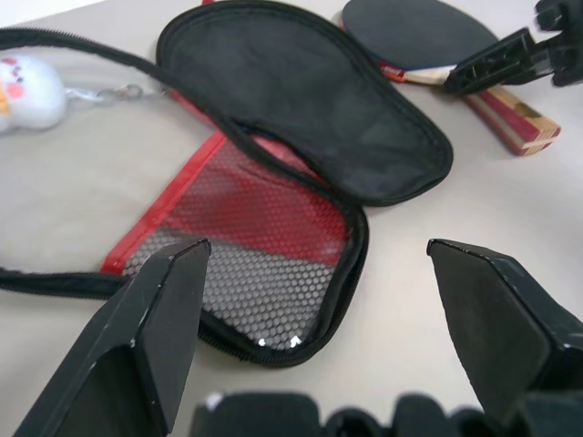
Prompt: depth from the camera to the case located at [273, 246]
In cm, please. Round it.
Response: 21cm

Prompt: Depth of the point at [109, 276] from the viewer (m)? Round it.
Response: 0.18m

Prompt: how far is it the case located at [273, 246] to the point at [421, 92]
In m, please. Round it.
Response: 0.20m

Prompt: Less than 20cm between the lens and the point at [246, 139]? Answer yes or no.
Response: no

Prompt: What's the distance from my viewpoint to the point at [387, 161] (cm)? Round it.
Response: 25cm

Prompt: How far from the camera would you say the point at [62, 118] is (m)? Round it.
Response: 0.24m

